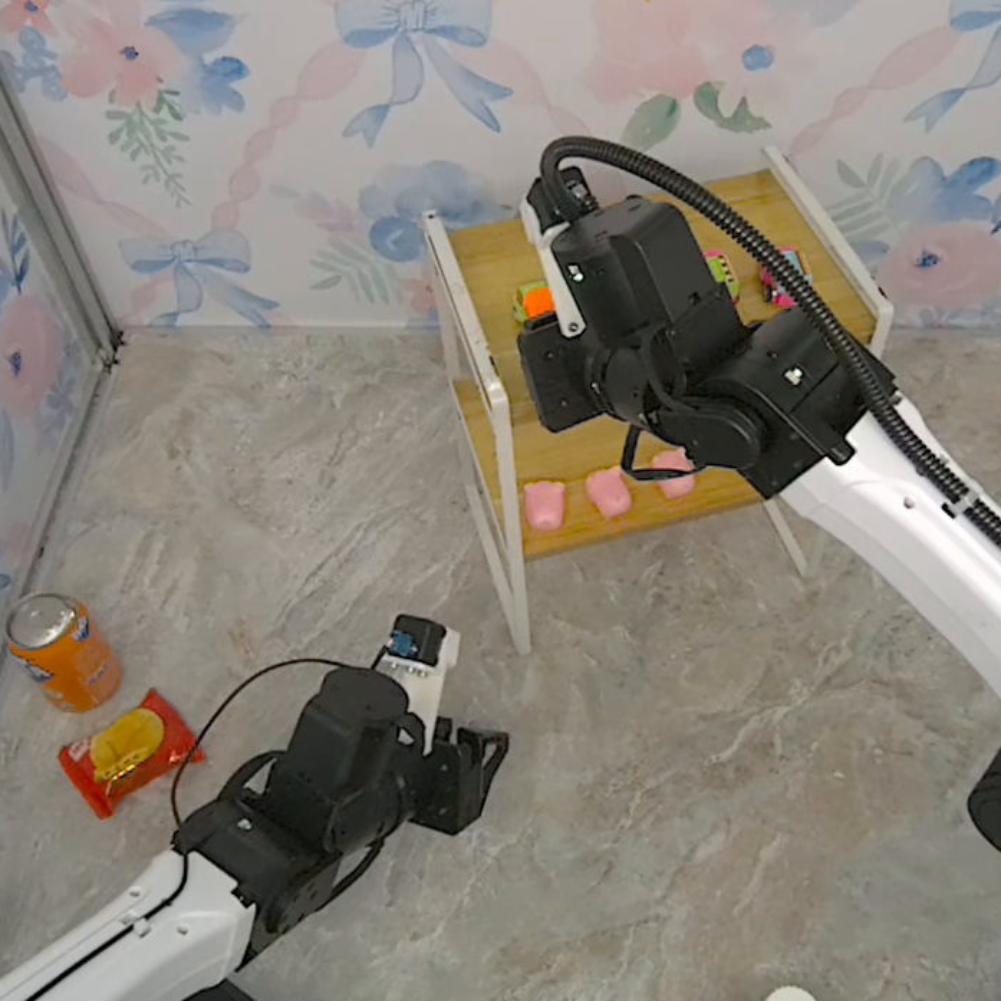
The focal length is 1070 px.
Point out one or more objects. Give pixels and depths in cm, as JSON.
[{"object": "orange soda can", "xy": [62, 644], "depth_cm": 86.7}, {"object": "red snack packet", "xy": [138, 751], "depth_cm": 88.1}]
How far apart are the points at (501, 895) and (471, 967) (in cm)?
5.6
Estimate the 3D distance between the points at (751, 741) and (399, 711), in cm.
38.2
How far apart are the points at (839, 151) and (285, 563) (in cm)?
68.5
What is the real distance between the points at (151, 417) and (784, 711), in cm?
72.3
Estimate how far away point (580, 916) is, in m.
0.838
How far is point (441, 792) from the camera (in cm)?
75.2
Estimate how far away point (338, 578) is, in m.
1.025
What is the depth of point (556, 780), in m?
0.905
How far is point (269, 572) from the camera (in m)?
1.039
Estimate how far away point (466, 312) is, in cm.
74.3
